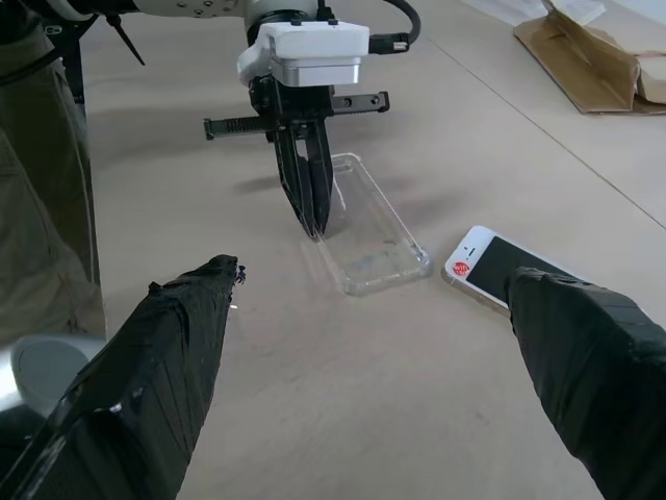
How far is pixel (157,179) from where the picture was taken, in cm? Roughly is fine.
30
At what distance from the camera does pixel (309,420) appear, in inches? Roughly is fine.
8
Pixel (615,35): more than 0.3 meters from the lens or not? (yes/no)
yes
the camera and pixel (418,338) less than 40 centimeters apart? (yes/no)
yes
